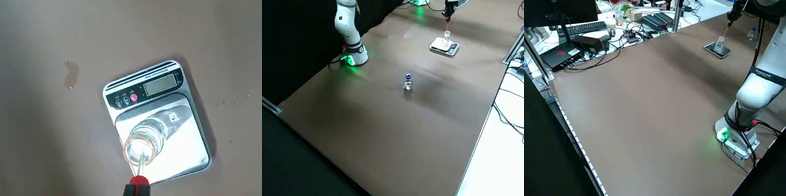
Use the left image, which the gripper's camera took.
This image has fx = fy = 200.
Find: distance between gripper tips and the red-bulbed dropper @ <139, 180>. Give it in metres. 0.011 metres, roughly.
